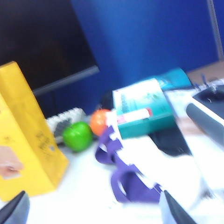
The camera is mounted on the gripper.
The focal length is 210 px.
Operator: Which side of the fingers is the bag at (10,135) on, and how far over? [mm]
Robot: 200 mm to the left.
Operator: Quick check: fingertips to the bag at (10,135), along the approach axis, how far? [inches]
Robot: About 10.4 in.
